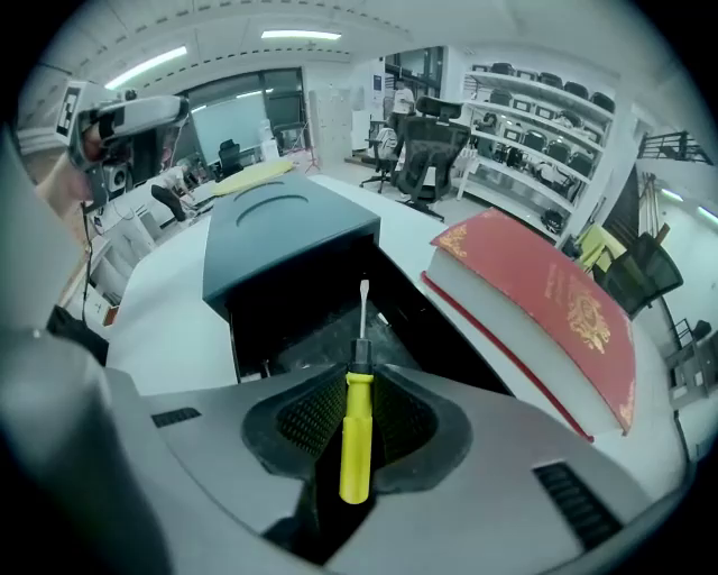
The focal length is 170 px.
The depth of the point at (370, 160) is 2.1 meters.
The depth of the point at (371, 129) is 3.8 meters.
The depth of the point at (406, 173) is 1.3 meters.
The depth of the point at (218, 215) is 0.2 meters.
